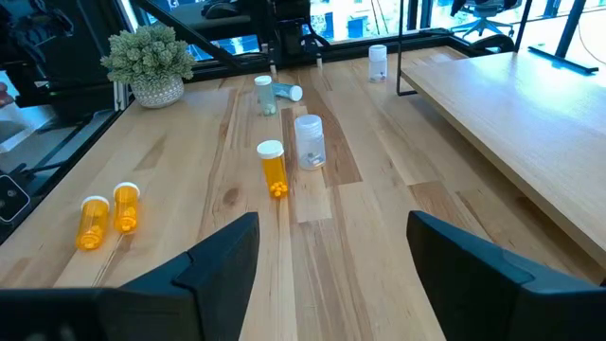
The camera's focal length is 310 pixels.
Would a left-to-right scan of this photo reach the orange bottle @ (x=96, y=204) before the white cap @ (x=270, y=150)?
yes
Sweeping the gripper from the image's left edge toward its right edge, which object does it meet first, the orange bottle @ (x=96, y=204) or the white cap @ (x=270, y=150)?
the orange bottle
